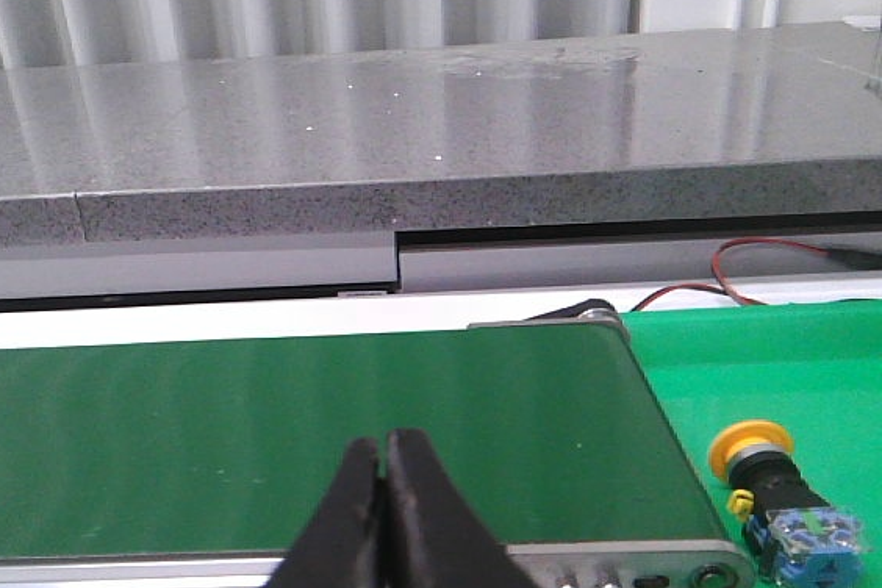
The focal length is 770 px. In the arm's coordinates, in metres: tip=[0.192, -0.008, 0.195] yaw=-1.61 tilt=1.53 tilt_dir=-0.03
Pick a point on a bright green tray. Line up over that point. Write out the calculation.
Bright green tray: pixel (788, 365)
Going straight down, the gripper lands: below the picture
Gap right in the picture ~ 0.230 m
Gap up in the picture ~ 0.316 m
Picture right, in the arm's axes = (cos(yaw), sin(yaw)) = (cos(-1.61), sin(-1.61)) = (-0.039, -0.999)
Picture up, in the arm's axes = (-sin(yaw), cos(yaw)) = (0.999, -0.039)
Move = gap right * picture right + gap up * picture up = 0.230 * (-0.039, -0.999) + 0.316 * (0.999, -0.039) = (0.307, -0.242) m
Goal = tip + move = (0.192, -0.008) + (0.307, -0.242) = (0.499, -0.250) m
Distance to move = sqrt(0.307**2 + (-0.242)**2) = 0.391 m
Lined up before moving (within 0.02 m)? 0.391 >= 0.02, so no
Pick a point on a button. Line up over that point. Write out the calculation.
Button: pixel (784, 505)
Going straight down, the gripper lands: below the picture
Gap right in the picture ~ 0.154 m
Gap up in the picture ~ 0.169 m
Picture right, in the arm's axes = (cos(yaw), sin(yaw)) = (cos(-1.61), sin(-1.61)) = (-0.039, -0.999)
Picture up, in the arm's axes = (-sin(yaw), cos(yaw)) = (0.999, -0.039)
Move = gap right * picture right + gap up * picture up = 0.154 * (-0.039, -0.999) + 0.169 * (0.999, -0.039) = (0.163, -0.160) m
Goal = tip + move = (0.192, -0.008) + (0.163, -0.160) = (0.355, -0.168) m
Distance to move = sqrt(0.163**2 + (-0.160)**2) = 0.228 m
Lined up before moving (within 0.02 m)? 0.228 >= 0.02, so no
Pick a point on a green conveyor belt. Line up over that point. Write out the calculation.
Green conveyor belt: pixel (257, 427)
Going straight down, the gripper lands: below the picture
Gap right in the picture ~ -0.064 m
Gap up in the picture ~ 0.187 m
Picture right, in the arm's axes = (cos(yaw), sin(yaw)) = (cos(-1.61), sin(-1.61)) = (-0.039, -0.999)
Picture up, in the arm's axes = (-sin(yaw), cos(yaw)) = (0.999, -0.039)
Move = gap right * picture right + gap up * picture up = -0.064 * (-0.039, -0.999) + 0.187 * (0.999, -0.039) = (0.189, 0.057) m
Goal = tip + move = (0.192, -0.008) + (0.189, 0.057) = (0.381, 0.049) m
Distance to move = sqrt(0.189**2 + 0.057**2) = 0.197 m
Lined up before moving (within 0.02 m)? 0.197 >= 0.02, so no
